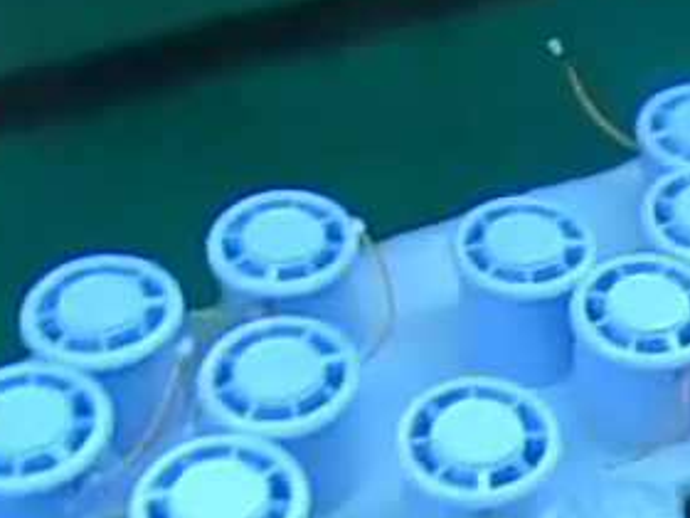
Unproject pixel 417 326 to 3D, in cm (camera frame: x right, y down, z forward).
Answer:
(3.0, 2.8, 62.8)

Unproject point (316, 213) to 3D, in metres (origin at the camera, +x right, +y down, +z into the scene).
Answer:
(-0.011, -0.018, 0.604)

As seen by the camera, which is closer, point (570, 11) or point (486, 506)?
point (486, 506)

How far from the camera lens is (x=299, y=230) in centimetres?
59.5

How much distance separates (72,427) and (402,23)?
39.8 centimetres

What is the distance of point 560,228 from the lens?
23.29 inches

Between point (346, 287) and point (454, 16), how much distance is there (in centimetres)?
31.7

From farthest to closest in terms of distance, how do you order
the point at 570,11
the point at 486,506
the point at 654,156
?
1. the point at 570,11
2. the point at 654,156
3. the point at 486,506

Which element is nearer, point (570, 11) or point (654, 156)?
point (654, 156)

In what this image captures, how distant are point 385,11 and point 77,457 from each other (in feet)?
1.346

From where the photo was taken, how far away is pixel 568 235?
591mm

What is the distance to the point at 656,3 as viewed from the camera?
0.873 meters

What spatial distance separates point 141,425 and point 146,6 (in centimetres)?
54.7

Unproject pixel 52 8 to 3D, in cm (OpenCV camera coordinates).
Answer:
(-18.8, -16.2, 101.5)

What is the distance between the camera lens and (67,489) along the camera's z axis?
0.522 metres

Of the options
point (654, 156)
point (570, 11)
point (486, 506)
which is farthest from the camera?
point (570, 11)

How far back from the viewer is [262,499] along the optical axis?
1.635 ft

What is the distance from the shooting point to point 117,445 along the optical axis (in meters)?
0.540

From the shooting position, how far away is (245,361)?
0.544 m

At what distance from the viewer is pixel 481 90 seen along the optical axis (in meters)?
0.888

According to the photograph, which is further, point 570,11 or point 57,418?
point 570,11

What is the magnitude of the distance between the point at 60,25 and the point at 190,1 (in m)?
0.088

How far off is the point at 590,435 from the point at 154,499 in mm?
171
